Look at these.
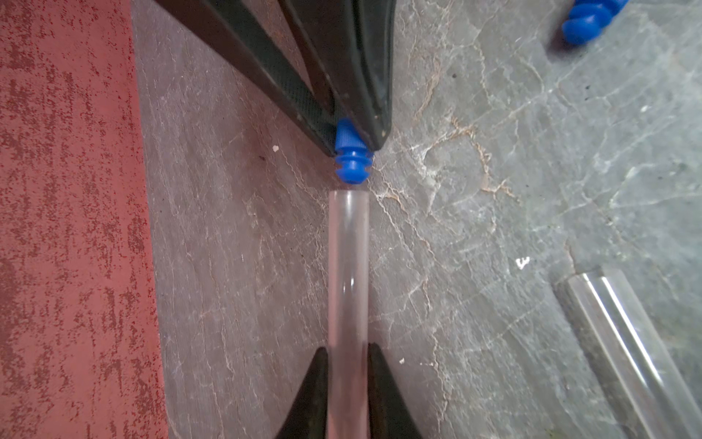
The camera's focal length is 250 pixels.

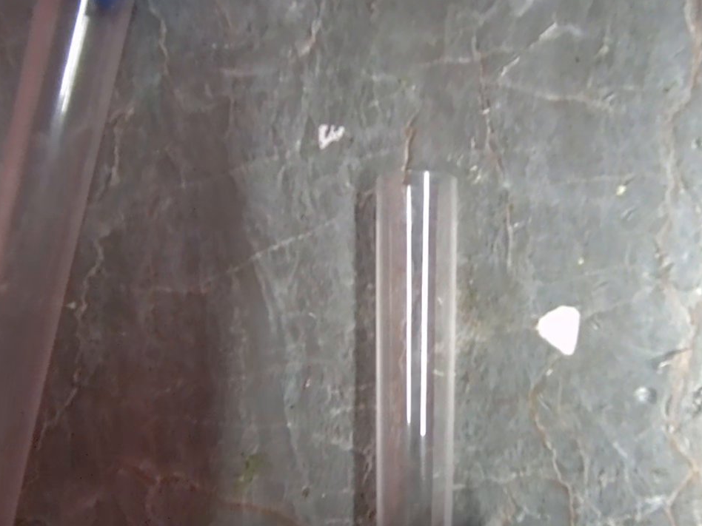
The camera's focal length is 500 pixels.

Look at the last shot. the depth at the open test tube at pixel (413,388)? roughly 10.0 centimeters
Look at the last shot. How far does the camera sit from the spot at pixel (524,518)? roughly 9.6 centimeters
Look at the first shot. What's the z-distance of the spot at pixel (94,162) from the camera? roughly 35.0 centimeters
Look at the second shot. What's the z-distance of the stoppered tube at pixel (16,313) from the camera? roughly 12.2 centimeters
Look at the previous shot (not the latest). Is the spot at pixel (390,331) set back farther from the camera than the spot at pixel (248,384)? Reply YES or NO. NO
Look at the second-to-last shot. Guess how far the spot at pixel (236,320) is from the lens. roughly 23.5 centimeters
